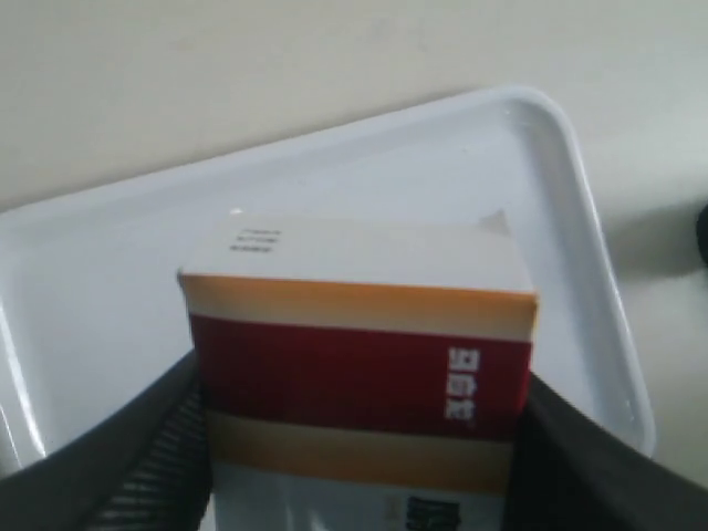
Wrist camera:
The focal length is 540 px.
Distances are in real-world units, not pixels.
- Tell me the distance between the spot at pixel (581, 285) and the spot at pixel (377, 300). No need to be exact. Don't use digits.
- one hundred ninety-nine millimetres
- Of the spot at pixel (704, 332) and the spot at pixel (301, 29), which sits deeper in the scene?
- the spot at pixel (704, 332)
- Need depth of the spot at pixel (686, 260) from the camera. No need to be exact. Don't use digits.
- two hundred sixty-six millimetres
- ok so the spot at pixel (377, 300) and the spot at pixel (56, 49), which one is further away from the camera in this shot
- the spot at pixel (56, 49)
